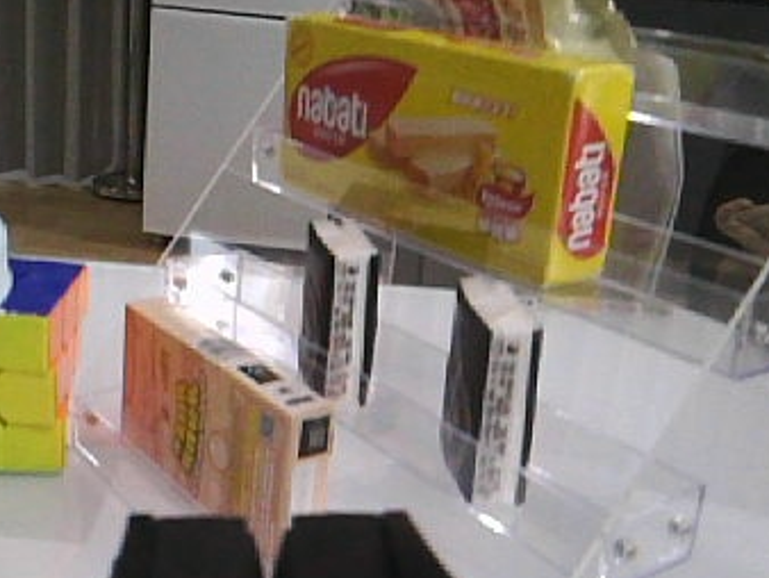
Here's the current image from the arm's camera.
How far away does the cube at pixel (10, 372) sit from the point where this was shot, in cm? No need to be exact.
Around 56 centimetres.
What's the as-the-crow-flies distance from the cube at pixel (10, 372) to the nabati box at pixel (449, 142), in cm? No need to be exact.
Around 24 centimetres.
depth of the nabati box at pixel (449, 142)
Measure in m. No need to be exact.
Around 0.50 metres.
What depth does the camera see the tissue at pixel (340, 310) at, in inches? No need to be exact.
Around 20 inches.
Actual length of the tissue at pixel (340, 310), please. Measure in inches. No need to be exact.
Around 3 inches.
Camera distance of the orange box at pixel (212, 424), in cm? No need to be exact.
Around 53 centimetres.
